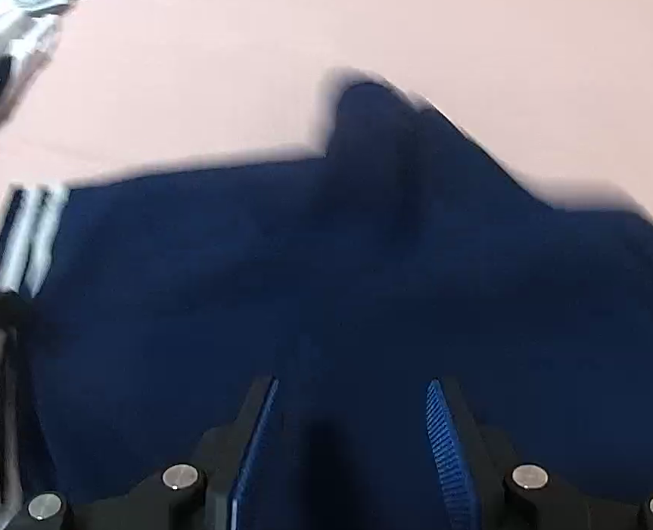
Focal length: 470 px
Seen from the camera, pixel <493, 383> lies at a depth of 13 centimeters.
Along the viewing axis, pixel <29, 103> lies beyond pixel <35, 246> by 9 centimeters.
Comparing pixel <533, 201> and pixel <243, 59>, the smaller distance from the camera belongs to pixel <533, 201>.
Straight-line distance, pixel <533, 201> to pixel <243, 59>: 17 centimeters.
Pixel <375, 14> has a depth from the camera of 23 centimeters.
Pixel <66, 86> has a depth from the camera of 27 centimeters.
